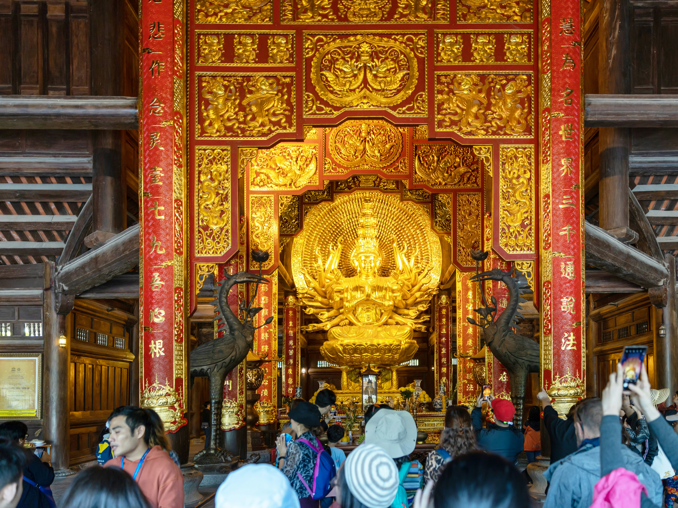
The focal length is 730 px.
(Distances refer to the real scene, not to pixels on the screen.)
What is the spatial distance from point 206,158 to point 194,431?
25.3 feet

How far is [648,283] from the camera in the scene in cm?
828

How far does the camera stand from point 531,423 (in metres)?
6.73

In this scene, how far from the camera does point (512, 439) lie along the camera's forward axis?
437 centimetres

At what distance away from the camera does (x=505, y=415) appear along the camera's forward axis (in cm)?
442

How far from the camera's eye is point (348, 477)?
2.33 meters

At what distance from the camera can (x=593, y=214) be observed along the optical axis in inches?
369

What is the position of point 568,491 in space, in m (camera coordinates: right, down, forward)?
(0.77, 0.79, 2.41)

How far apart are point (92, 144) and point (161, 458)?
20.2ft

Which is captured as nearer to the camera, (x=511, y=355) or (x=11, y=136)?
(x=511, y=355)

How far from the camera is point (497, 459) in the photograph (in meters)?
1.53

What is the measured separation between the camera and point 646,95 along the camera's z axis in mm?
6924

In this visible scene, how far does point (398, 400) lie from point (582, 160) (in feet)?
20.7

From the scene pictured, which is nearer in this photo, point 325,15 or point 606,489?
point 606,489

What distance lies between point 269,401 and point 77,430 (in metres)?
2.72

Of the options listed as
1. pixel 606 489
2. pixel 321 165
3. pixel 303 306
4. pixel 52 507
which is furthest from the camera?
pixel 303 306

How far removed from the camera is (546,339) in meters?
6.24

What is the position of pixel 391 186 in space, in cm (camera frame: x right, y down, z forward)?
(85, -110, 1188)

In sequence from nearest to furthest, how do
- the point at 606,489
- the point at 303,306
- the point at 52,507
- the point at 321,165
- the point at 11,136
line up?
the point at 606,489, the point at 52,507, the point at 11,136, the point at 321,165, the point at 303,306

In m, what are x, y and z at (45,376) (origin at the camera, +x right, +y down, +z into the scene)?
(-3.43, 1.44, 8.58)

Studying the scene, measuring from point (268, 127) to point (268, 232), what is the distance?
3.62m

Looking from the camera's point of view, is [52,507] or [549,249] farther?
[549,249]

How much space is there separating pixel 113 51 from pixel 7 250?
2.74 metres
